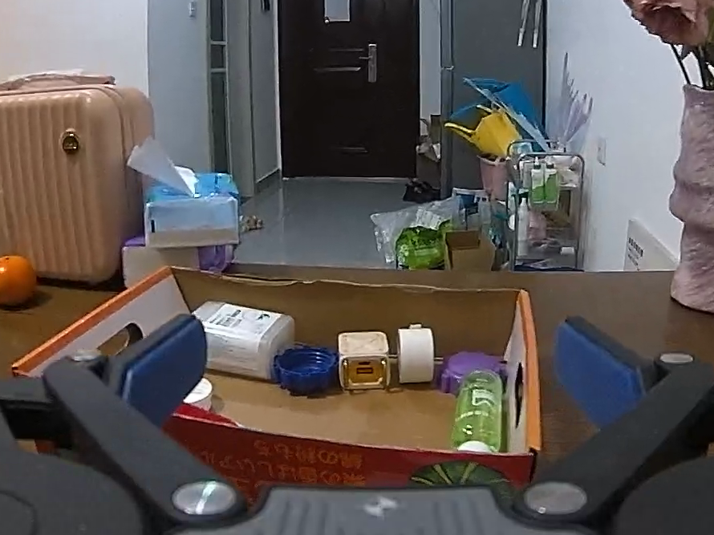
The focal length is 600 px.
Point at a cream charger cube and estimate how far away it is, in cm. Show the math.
Pixel: (363, 358)
Opposite edges: (363, 332), (366, 391)
Apparent span = √((366 - 363)² + (391 - 332)²) = 59 px
True span ≈ 4.7 cm
Depth = focal length · true span / apparent span = 600 · 4.7 / 59 = 47.8 cm
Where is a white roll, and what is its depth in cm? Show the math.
Pixel: (416, 354)
Opposite edges: (415, 323), (415, 384)
Apparent span = 384 - 323 = 61 px
True span ≈ 4.8 cm
Depth = focal length · true span / apparent span = 600 · 4.8 / 61 = 47.2 cm
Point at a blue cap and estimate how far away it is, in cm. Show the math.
Pixel: (306, 365)
Opposite edges: (272, 370), (337, 370)
Apparent span = 337 - 272 = 65 px
True span ≈ 5.0 cm
Depth = focal length · true span / apparent span = 600 · 5.0 / 65 = 46.2 cm
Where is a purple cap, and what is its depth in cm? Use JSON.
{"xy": [465, 368], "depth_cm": 44.0}
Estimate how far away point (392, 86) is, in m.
4.76
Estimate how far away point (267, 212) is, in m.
4.07
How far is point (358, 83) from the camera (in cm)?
478.0
